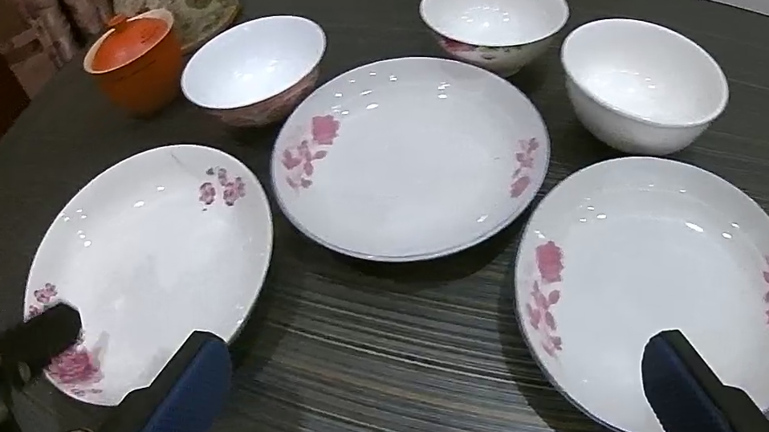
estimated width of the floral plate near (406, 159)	17 centimetres
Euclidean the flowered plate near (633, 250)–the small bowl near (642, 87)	13 centimetres
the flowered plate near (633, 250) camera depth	27 centimetres
